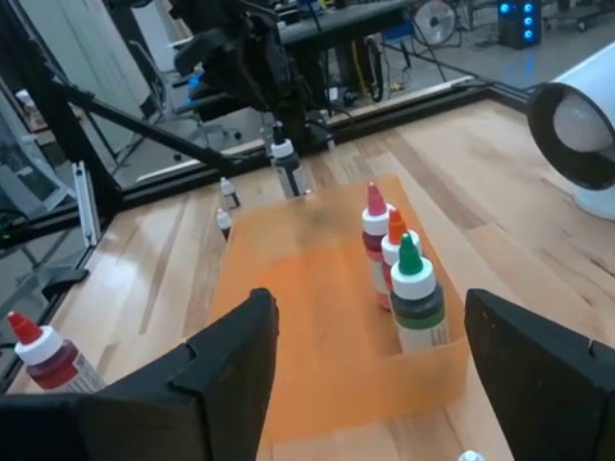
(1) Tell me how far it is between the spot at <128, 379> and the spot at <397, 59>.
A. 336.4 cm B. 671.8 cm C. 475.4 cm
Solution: C
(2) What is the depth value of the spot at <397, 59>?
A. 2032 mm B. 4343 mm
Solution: B
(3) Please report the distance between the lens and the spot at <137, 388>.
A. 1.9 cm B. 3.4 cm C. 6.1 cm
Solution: C
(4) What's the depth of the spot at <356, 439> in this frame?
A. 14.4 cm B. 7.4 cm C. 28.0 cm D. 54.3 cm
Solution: C
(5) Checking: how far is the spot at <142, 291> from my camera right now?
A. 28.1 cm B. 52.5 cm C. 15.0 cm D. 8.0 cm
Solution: B
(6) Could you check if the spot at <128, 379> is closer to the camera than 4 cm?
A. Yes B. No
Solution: B
